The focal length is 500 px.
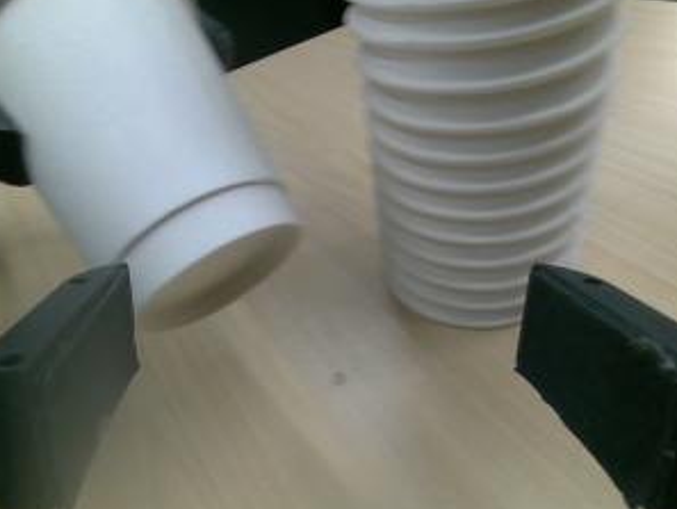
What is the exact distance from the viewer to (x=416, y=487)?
17.3 centimetres

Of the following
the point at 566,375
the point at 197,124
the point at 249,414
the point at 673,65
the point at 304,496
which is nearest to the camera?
the point at 566,375

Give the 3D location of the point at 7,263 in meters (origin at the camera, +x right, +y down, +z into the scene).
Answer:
(-0.231, 0.006, 0.321)

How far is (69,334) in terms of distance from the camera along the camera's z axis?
0.224ft

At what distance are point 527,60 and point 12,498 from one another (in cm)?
15.9

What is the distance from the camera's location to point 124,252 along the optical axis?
0.421ft

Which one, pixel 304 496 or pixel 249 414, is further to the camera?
pixel 249 414

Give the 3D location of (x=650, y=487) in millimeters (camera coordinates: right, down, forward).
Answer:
(43, 32, 73)

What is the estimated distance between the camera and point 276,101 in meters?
0.451

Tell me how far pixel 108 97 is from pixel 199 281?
56 millimetres

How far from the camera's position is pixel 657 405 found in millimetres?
72

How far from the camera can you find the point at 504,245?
19.3cm

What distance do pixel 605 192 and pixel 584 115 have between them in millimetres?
130

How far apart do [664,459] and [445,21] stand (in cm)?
12.0

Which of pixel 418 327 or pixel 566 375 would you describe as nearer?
pixel 566 375

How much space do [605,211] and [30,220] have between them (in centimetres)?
38.8

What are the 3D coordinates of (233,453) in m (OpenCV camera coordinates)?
(-0.041, 0.078, 0.191)

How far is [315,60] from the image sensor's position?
0.514m

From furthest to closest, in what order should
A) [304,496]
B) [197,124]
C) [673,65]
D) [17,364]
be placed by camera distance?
[673,65], [304,496], [197,124], [17,364]

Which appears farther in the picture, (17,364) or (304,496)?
(304,496)

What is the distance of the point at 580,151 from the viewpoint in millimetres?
178

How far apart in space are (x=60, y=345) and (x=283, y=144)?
1.095ft

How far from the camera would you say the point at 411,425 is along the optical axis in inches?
7.52
